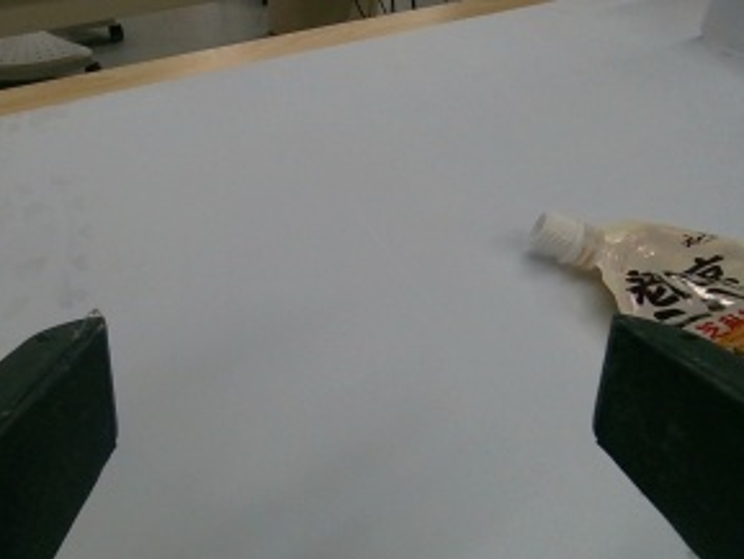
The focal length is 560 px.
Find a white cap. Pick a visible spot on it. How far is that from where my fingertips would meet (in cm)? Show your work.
Where the fingertips would meet: pixel (341, 345), depth ≈ 11.4 cm
White cap: pixel (559, 238), depth ≈ 24.1 cm
Ahead = object depth − fingertip depth = 24.1 − 11.4 = 12.7 cm
Right of the fingertips ≈ 10.5 cm
Down from the fingertips ≈ -3.8 cm
Distance = √(ahead² + right² + down²) = √(12.7² + 10.5² + (-3.8)²) = 16.9 cm
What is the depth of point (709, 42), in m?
0.444
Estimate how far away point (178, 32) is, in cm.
202.6
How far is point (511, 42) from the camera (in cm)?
44.1
